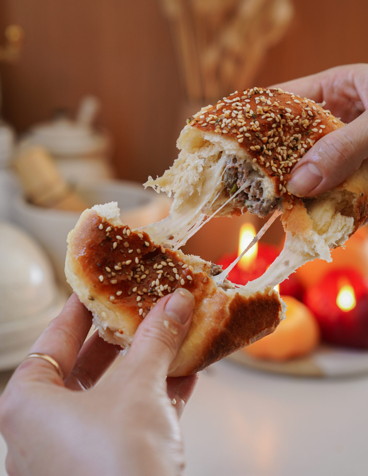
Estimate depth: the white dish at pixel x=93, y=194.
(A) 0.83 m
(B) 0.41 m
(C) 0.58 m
(A)
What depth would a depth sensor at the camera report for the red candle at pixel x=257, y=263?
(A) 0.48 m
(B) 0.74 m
(B)
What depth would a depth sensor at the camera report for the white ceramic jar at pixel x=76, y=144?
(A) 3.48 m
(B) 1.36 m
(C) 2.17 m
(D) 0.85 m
(D)
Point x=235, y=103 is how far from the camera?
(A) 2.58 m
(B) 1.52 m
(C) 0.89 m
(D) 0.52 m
(D)
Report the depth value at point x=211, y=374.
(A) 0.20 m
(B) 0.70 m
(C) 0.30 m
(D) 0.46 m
(B)
